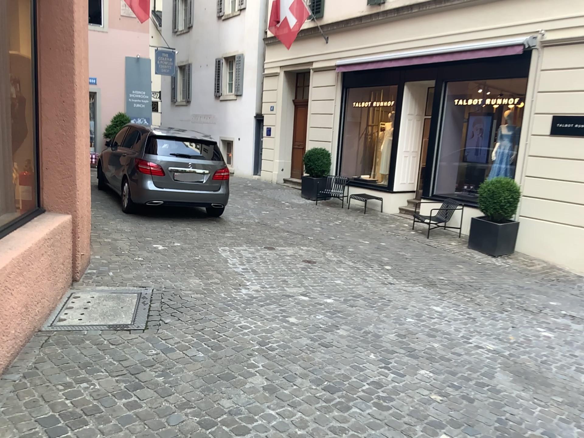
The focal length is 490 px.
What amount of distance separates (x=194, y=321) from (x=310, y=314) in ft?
3.50

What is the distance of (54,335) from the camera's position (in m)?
3.38

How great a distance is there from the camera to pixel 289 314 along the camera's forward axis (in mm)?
4262

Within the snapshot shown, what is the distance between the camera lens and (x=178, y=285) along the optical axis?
4.72m

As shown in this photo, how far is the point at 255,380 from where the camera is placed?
117 inches

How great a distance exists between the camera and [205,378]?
294 centimetres

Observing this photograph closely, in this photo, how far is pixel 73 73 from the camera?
14.0ft

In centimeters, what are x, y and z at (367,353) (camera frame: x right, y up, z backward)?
(59, -100, -363)

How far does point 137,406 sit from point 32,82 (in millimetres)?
3097

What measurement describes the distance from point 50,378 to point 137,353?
0.56 m

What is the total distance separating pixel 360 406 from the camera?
111 inches

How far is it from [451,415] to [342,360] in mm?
826

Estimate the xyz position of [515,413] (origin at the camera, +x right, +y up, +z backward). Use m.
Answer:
(1.41, -1.19, -3.01)

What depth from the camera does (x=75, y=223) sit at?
4574 mm

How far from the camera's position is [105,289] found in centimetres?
442

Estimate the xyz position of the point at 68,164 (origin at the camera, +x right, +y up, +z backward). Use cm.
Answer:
(-198, 50, -442)

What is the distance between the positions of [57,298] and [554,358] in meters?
4.17
